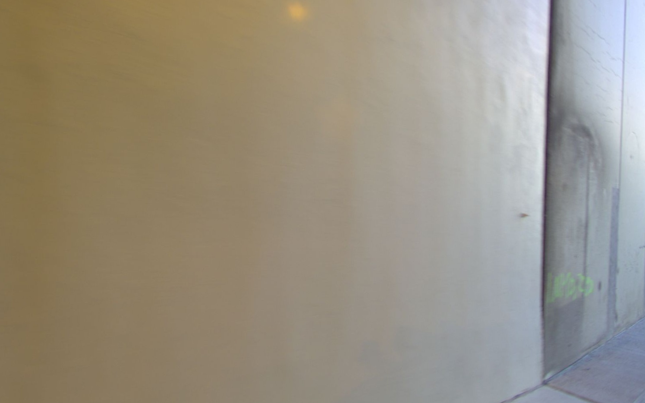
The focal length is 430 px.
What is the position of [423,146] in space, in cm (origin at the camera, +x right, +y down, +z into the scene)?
(64, -33, 269)

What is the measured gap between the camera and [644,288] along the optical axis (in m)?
5.41

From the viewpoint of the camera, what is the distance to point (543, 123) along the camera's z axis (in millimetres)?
3398

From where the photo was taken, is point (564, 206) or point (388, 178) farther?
point (564, 206)

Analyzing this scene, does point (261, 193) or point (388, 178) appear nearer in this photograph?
point (261, 193)

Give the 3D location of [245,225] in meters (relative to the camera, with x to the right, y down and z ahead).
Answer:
(-0.38, 0.11, 2.16)

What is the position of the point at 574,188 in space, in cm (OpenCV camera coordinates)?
(226, -12, 376)

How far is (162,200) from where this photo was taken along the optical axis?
2003 millimetres

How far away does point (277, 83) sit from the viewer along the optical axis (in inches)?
85.3

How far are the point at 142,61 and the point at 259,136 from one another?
2.01 ft

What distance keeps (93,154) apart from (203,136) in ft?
1.54

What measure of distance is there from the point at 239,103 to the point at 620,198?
4.54 m

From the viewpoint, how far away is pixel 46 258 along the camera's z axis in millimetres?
1827

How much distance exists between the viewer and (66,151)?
1859 millimetres

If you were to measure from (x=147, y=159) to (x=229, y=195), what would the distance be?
1.30 feet

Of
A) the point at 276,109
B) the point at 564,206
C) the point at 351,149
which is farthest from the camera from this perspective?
the point at 564,206

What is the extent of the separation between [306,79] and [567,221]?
2.78 m

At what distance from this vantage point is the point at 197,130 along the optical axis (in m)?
2.07

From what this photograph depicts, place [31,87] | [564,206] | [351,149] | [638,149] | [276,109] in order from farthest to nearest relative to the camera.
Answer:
[638,149]
[564,206]
[351,149]
[276,109]
[31,87]

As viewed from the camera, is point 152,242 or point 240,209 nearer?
point 152,242

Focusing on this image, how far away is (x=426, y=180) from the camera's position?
2.68 meters

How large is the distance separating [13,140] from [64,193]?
268mm

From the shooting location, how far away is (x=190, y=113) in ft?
6.72
